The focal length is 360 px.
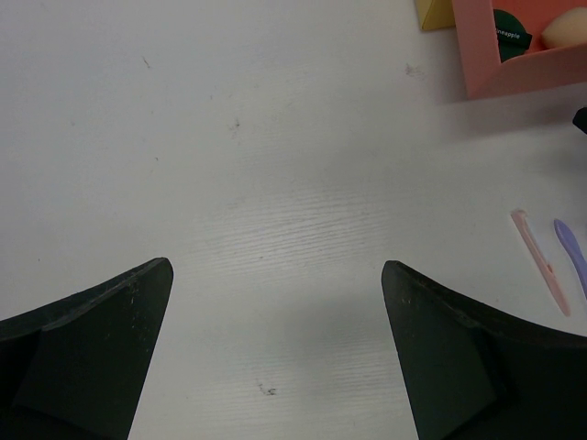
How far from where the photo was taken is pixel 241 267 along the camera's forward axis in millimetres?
363

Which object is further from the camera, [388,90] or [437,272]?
[388,90]

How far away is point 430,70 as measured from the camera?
14.55 inches

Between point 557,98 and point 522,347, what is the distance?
0.398 m

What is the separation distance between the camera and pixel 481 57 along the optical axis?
25.9cm

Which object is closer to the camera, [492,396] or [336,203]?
[492,396]

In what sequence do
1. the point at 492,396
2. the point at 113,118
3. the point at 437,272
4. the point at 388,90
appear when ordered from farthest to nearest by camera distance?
the point at 113,118 > the point at 388,90 > the point at 437,272 > the point at 492,396

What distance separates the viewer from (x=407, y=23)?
0.379 m

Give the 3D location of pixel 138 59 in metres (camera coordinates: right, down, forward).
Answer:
(-0.172, -0.190, 0.406)

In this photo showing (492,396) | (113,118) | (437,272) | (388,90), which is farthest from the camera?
(113,118)

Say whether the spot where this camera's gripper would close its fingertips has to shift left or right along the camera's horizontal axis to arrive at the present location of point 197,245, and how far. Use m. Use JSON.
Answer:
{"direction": "left", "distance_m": 0.089}

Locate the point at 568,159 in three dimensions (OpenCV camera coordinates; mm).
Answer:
(272, -65, 345)

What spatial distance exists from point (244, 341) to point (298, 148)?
202mm

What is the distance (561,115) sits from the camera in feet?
1.151

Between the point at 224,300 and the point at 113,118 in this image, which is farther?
the point at 113,118

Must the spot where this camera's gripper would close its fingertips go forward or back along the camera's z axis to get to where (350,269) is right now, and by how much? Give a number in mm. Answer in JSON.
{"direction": "forward", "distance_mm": 203}

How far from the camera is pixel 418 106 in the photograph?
36.6cm

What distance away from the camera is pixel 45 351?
0.074 meters

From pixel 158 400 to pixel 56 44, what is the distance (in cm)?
42.1

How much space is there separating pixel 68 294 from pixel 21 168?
0.157m

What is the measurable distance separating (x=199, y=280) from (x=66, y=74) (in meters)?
0.290

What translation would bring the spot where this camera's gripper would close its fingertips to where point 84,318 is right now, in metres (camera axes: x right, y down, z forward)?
(-0.045, 0.006, -0.062)

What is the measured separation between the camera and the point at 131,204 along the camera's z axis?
15.09 inches

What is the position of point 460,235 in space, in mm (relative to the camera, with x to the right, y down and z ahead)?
(166, 9, 346)

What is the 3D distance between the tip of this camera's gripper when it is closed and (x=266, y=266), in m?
0.213

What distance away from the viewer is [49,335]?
0.075 meters

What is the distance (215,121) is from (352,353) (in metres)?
0.277
